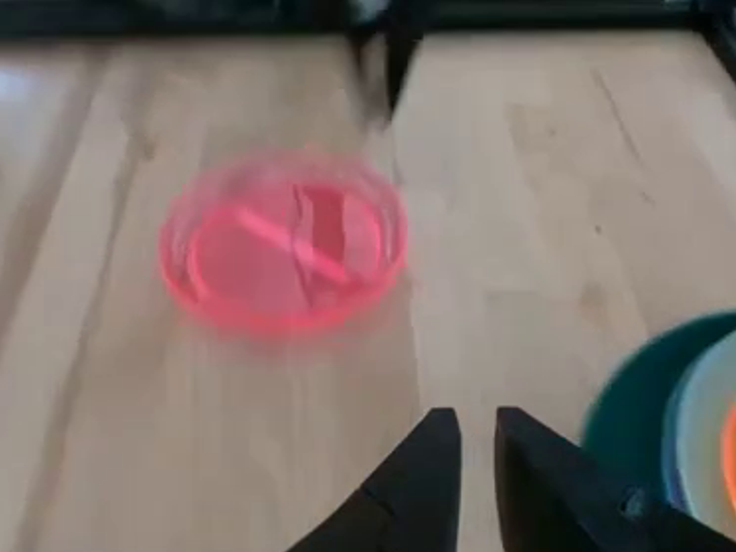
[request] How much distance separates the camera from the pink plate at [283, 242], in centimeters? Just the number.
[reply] 41.8
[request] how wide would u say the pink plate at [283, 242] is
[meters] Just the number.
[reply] 0.159
